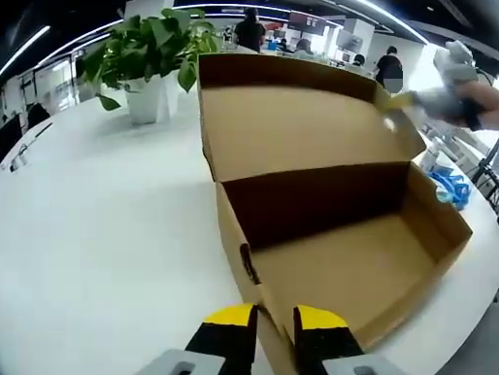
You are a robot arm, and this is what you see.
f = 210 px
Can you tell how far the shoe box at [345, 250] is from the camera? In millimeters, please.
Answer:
The shoe box at [345, 250] sits about 203 millimeters away.
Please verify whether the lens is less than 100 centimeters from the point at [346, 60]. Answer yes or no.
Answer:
No.
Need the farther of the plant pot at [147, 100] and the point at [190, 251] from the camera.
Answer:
The plant pot at [147, 100] is further away.
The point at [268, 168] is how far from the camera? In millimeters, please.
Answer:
Depth: 169 millimeters.
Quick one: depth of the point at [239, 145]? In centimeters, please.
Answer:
18.0 centimeters.
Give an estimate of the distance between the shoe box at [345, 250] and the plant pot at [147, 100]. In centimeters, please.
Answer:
Estimated: 49.6 centimeters.
